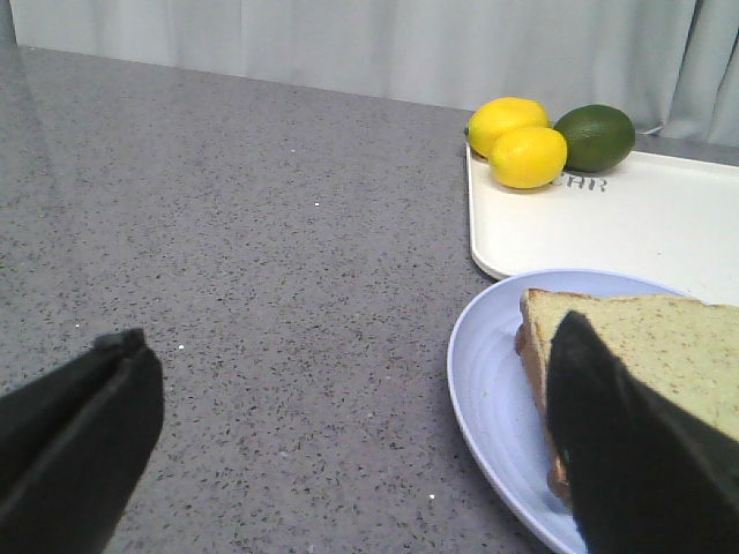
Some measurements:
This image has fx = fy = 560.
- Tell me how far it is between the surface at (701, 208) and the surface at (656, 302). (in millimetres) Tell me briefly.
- The surface at (701, 208) and the surface at (656, 302) are 286 mm apart.
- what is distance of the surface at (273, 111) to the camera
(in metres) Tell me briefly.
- The surface at (273, 111) has a depth from the camera of 0.642 m.
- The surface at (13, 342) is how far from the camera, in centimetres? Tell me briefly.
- The surface at (13, 342) is at a depth of 32.9 cm.
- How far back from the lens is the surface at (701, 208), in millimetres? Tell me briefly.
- Seen from the camera, the surface at (701, 208) lies at a depth of 553 mm.
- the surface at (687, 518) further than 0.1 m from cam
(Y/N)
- N
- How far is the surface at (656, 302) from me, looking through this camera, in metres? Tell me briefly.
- The camera is separated from the surface at (656, 302) by 0.325 m.
